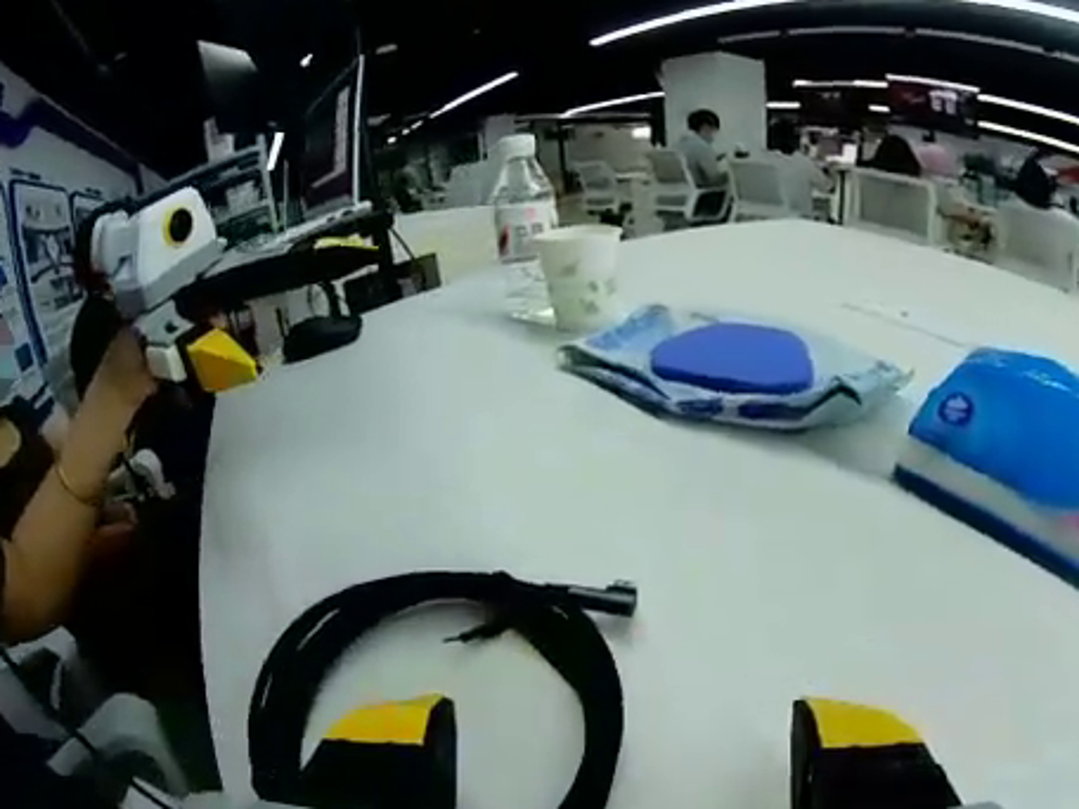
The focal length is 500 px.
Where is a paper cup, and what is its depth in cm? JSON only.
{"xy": [580, 254], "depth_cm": 36.7}
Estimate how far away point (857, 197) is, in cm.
196.9
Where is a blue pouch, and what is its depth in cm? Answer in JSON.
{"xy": [1032, 455], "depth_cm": 16.0}
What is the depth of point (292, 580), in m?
0.20
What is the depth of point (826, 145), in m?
3.04
